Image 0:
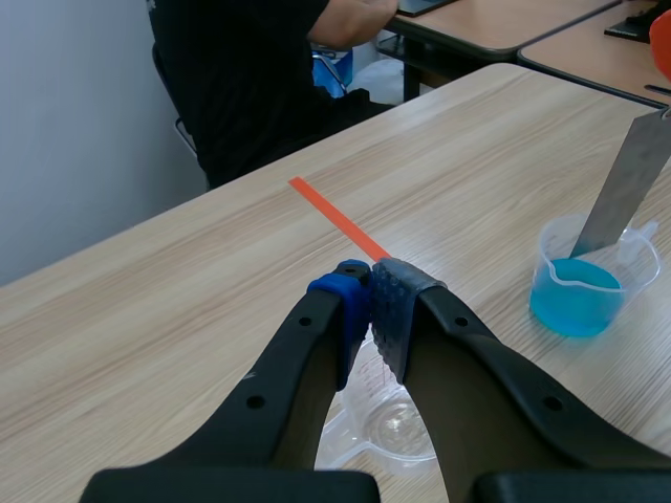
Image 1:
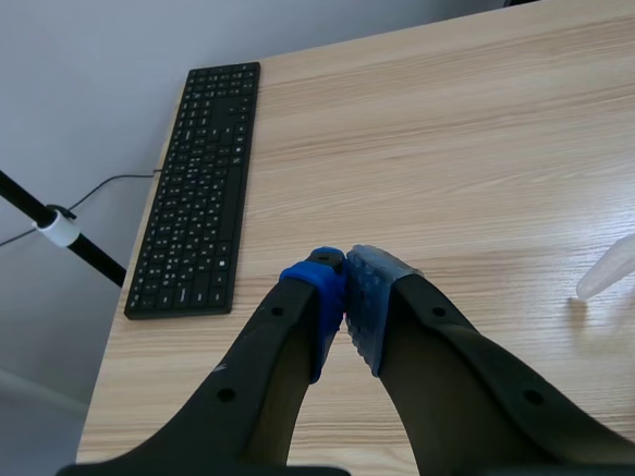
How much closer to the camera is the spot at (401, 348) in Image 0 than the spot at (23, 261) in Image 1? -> 52.5 cm
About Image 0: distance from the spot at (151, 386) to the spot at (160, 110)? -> 83.8 cm
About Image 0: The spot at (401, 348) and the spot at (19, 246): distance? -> 84.9 cm
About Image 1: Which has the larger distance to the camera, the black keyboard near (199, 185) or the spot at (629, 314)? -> the black keyboard near (199, 185)
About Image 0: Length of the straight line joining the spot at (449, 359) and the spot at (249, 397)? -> 3.8 cm
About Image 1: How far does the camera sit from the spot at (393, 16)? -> 95.1 cm
